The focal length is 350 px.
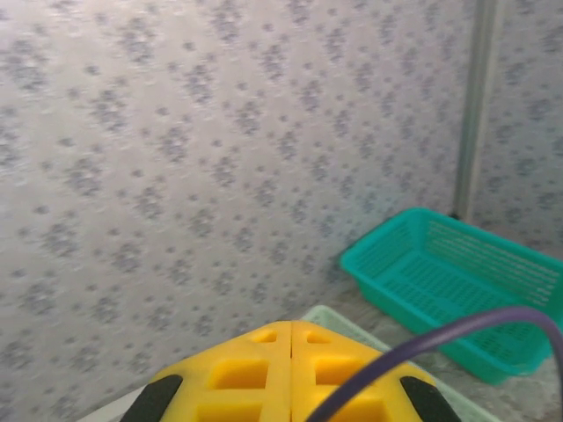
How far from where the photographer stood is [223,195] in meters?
0.53

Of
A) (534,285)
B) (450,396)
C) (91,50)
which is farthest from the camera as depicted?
(534,285)

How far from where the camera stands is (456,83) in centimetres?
74.6

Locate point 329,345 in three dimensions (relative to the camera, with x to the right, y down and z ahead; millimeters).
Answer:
(10, 30, 76)

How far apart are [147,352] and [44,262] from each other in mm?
232

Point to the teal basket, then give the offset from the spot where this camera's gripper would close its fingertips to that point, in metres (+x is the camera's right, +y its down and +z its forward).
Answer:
[457, 290], offset (0.351, 0.127, 0.609)

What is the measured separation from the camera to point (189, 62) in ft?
1.42

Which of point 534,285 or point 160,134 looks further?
point 534,285

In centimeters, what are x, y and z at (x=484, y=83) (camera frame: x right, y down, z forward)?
(42.9, -27.6, 73.9)

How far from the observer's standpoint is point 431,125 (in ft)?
2.46

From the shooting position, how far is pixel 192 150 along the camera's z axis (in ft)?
1.57

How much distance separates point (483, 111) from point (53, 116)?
81.7 cm

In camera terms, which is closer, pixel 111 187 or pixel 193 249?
pixel 111 187

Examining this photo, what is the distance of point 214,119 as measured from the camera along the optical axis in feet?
1.57

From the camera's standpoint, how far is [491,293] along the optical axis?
683 millimetres

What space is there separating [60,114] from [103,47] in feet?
0.29

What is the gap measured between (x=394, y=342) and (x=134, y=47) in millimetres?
619

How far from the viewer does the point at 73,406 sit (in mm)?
529
